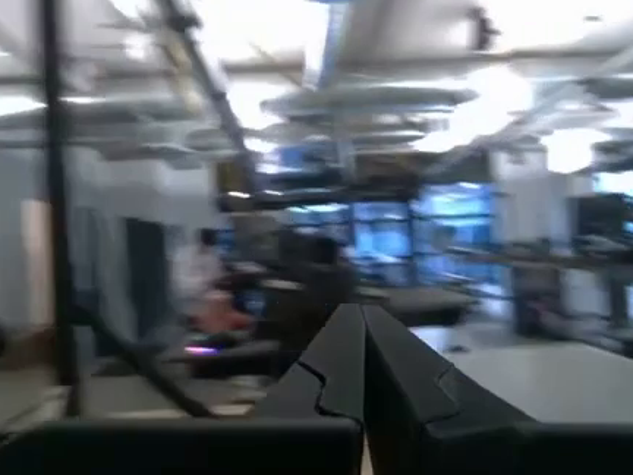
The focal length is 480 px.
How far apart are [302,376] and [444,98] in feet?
14.488

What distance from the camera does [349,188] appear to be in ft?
13.558

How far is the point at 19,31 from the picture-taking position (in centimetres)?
321.4

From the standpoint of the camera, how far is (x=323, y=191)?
4.348 metres

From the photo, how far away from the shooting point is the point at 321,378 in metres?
0.069

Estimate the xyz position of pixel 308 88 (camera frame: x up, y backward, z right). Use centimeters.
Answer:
(127.2, -408.7, -6.8)

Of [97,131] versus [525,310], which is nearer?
[97,131]

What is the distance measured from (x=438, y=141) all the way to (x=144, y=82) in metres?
2.686

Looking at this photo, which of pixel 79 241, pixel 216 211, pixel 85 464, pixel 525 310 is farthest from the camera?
pixel 525 310

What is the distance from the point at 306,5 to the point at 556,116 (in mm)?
2575

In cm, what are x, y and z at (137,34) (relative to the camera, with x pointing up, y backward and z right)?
(139.3, -327.3, -123.1)

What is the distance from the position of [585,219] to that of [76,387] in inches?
181.66

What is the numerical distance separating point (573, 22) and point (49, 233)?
410.8 cm

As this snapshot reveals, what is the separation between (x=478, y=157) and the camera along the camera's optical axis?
183.15 inches

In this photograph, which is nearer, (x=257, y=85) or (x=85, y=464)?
(x=85, y=464)

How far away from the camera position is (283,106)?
4.212 meters

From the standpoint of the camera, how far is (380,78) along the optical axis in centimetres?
406.8

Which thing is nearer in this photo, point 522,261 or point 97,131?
point 97,131

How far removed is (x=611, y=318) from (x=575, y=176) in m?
1.325

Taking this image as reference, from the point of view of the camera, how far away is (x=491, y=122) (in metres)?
4.368

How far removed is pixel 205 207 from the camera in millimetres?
4024

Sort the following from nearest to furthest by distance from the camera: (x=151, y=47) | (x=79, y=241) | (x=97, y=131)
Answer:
(x=79, y=241), (x=151, y=47), (x=97, y=131)

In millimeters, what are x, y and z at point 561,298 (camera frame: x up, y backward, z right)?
(-557, -4307, 2248)
